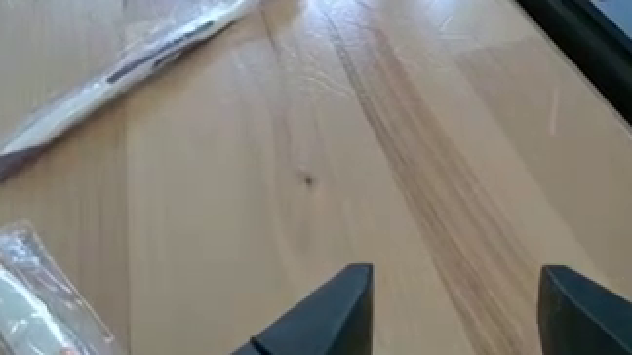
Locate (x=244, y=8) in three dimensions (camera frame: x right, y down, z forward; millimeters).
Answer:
(-35, -85, 325)

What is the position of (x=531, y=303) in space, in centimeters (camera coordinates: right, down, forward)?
(6.4, 3.8, 18.1)

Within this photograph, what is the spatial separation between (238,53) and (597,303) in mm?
239

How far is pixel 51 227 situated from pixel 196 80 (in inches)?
3.53

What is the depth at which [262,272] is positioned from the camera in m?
0.205

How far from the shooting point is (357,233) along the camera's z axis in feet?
0.691

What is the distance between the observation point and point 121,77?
0.283 metres

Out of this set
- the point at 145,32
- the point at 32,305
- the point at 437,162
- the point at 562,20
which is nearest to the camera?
the point at 32,305

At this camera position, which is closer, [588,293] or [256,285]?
[588,293]

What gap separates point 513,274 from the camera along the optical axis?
0.190m

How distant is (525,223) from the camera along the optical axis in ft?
0.667

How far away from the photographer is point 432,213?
0.697 ft

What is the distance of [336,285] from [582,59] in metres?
0.220

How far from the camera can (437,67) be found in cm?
27.2

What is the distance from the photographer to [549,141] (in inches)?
9.04

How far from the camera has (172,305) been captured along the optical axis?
200 millimetres

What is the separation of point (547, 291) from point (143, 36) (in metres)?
0.267

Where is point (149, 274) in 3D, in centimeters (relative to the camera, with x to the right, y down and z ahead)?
(-5.3, 3.1, 21.1)

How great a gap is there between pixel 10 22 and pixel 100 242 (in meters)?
0.179

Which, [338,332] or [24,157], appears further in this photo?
[24,157]

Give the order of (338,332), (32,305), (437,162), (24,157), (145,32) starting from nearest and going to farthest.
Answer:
(338,332) → (32,305) → (437,162) → (24,157) → (145,32)

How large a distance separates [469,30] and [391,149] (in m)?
0.089
